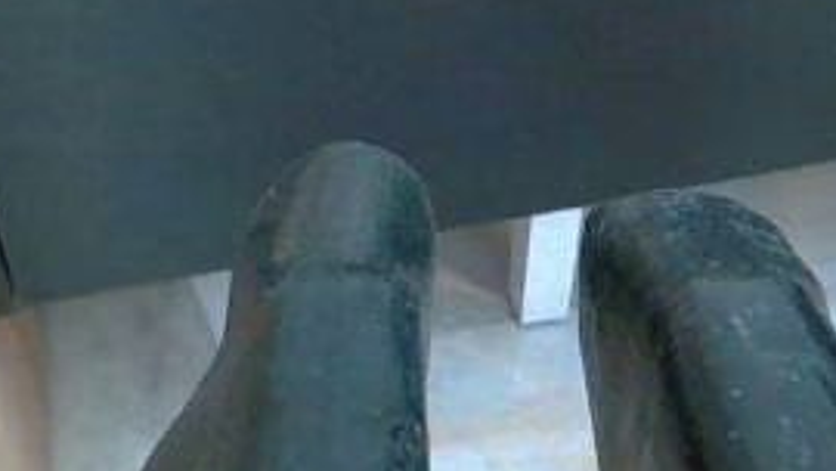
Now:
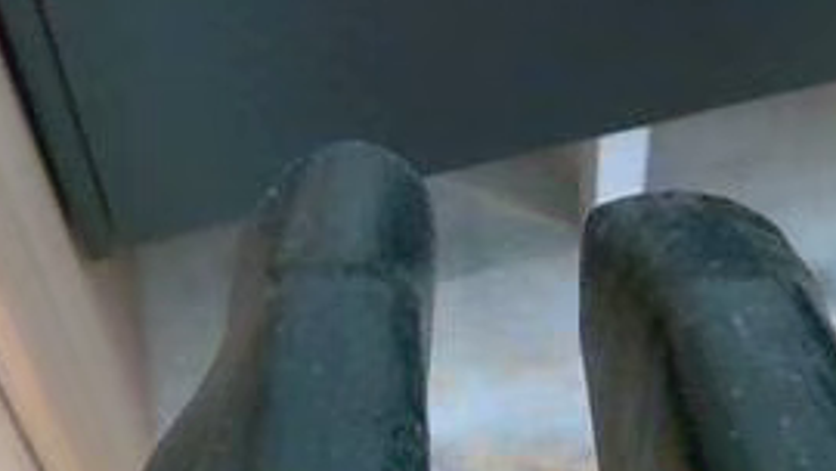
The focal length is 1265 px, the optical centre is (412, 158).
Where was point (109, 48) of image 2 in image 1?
[15, 98]
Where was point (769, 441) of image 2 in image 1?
on the gripper
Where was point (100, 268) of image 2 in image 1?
out of view
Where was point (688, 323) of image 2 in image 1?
on the gripper
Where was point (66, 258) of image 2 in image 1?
out of view
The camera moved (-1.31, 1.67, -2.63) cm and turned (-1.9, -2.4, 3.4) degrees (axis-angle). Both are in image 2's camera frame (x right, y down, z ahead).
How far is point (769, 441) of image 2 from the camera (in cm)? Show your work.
Same point in image 1: it moves with the camera, so can't triangulate
Depth ≈ 6.4 cm
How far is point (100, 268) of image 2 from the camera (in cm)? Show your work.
Same point in image 1: out of view, so can't triangulate
Depth ≈ 75.3 cm
